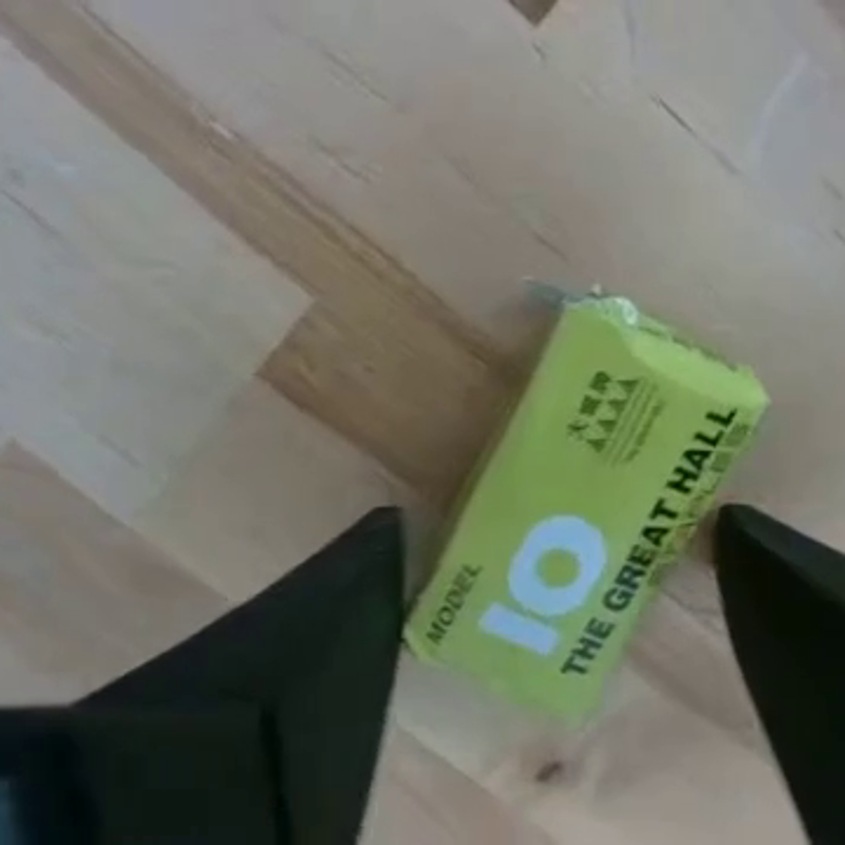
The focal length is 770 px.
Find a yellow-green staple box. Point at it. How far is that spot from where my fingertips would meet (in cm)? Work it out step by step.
Where the fingertips would meet: at (580, 549), depth ~ 10.9 cm
Yellow-green staple box: at (595, 508), depth ~ 9.2 cm
Ahead = object depth - fingertip depth = 9.2 - 10.9 = -1.7 cm
Right of the fingertips ~ 0.0 cm
Down from the fingertips ~ -0.8 cm
Distance = sqrt(ahead**2 + right**2 + down**2) = sqrt((-1.7)**2 + 0.0**2 + (-0.8)**2) = 1.9 cm
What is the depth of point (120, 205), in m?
0.097
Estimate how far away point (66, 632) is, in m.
0.114
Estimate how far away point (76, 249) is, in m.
0.098
